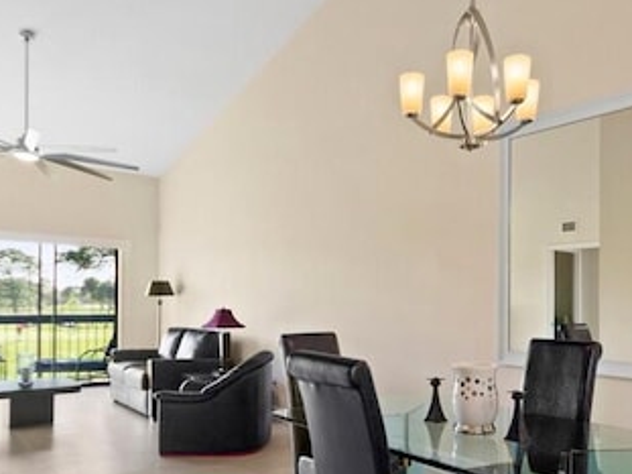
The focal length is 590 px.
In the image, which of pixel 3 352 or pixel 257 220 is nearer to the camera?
pixel 257 220

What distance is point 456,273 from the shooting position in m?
4.31

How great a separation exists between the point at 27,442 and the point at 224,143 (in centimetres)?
394

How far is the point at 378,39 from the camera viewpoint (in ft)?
17.0

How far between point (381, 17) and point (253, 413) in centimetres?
356

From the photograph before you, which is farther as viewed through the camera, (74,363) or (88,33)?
(74,363)

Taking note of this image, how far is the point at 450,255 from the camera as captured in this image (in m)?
4.37

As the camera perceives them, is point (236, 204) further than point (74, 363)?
No

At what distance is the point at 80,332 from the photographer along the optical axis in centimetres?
876

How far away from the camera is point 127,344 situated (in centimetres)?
897

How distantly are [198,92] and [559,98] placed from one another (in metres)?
4.58

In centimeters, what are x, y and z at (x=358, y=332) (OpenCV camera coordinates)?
(40, 86, 518)

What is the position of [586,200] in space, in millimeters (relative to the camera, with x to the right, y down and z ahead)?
(1735, -229, 3632)

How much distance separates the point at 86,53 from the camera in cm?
616

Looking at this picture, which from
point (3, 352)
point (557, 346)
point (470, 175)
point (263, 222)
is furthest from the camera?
point (3, 352)

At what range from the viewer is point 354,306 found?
525 cm

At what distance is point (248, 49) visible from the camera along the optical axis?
6491 millimetres

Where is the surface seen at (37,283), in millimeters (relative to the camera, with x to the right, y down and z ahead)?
(-3735, 678, 8448)

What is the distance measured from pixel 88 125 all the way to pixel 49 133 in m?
0.46

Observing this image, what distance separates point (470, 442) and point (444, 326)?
6.78ft

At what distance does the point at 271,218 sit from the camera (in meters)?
6.55

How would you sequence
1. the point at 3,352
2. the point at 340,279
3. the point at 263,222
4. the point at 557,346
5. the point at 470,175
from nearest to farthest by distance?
the point at 557,346
the point at 470,175
the point at 340,279
the point at 263,222
the point at 3,352

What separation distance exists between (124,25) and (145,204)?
12.7 ft
